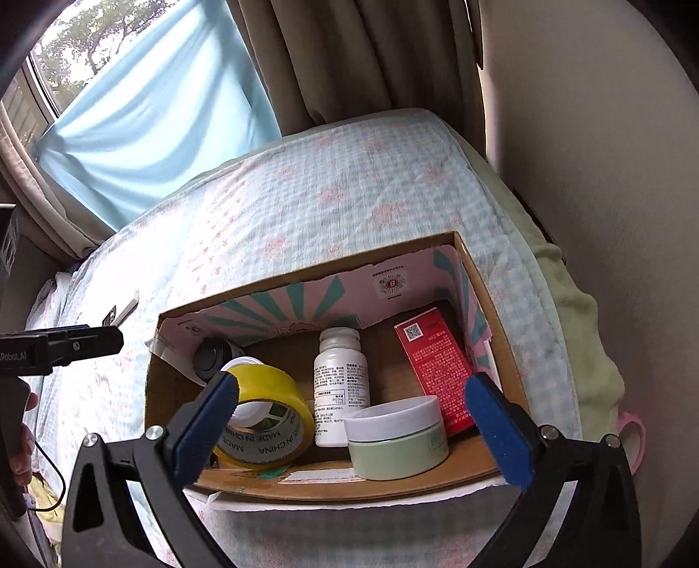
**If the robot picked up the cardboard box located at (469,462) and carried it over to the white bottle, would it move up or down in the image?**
up

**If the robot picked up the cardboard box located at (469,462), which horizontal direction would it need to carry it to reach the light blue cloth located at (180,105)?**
left

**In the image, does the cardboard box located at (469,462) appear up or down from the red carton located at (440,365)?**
down

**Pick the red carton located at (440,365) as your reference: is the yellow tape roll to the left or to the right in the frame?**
left

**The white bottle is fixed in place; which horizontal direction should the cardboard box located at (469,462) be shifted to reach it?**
left

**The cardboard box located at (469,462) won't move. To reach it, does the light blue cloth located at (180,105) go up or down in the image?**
down

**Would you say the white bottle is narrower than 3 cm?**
no

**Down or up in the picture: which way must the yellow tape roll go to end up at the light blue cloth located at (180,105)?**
up

